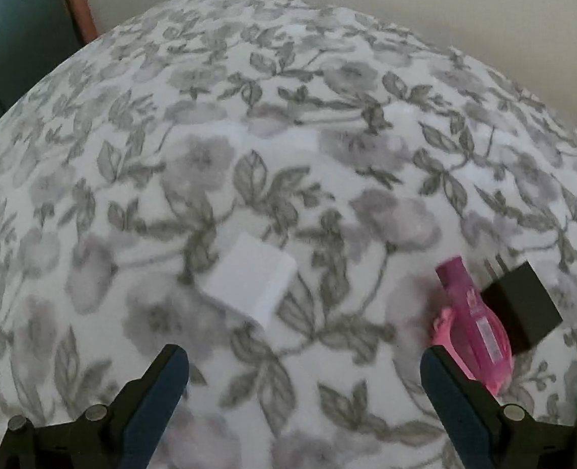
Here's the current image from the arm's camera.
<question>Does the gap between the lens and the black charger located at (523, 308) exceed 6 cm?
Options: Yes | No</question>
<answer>Yes</answer>
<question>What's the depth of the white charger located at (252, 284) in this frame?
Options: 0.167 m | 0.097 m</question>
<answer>0.167 m</answer>
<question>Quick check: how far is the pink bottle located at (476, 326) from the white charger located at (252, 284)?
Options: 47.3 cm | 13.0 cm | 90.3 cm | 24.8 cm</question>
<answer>13.0 cm</answer>
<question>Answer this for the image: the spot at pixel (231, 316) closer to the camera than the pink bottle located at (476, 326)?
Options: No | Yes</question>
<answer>No</answer>
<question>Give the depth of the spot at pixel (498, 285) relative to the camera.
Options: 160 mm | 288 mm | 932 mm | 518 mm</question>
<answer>160 mm</answer>
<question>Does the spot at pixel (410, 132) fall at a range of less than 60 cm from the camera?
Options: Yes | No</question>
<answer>Yes</answer>
